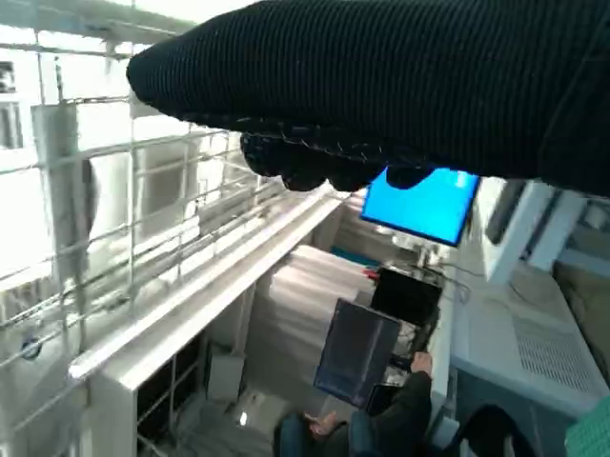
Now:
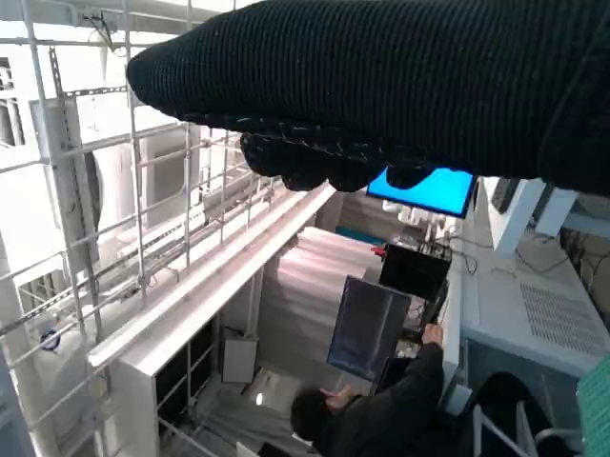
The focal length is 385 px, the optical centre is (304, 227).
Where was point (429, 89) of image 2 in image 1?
on the gripper
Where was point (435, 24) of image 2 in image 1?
on the gripper
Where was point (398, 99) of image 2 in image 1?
on the gripper
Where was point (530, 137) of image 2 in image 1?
on the gripper
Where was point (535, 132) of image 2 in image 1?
on the gripper
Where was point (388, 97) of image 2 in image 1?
on the gripper
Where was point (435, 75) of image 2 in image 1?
on the gripper
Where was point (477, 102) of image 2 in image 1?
on the gripper
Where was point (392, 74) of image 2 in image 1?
on the gripper
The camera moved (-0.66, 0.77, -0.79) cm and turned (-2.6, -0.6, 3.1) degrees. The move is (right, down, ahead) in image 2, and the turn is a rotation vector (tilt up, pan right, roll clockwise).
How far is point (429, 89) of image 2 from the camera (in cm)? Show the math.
Same point in image 1: it moves with the camera, so can't triangulate
Depth by eye ≈ 5.8 cm
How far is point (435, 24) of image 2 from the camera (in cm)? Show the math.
Same point in image 1: it moves with the camera, so can't triangulate
Depth by eye ≈ 5.7 cm
